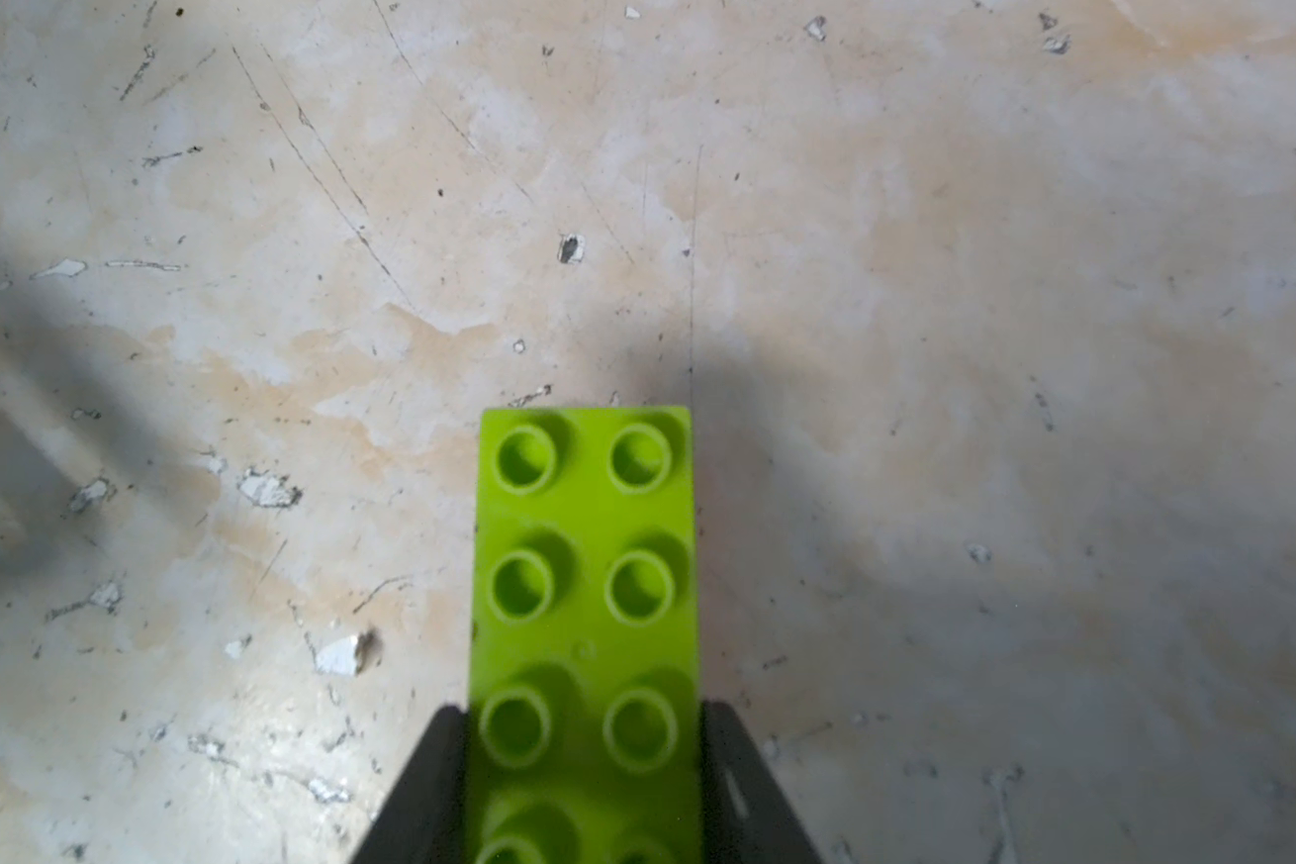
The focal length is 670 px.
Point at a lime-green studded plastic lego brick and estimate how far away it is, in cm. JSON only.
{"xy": [584, 635], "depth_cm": 8.3}
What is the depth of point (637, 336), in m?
0.140
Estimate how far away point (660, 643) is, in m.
0.083
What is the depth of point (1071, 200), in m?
0.137
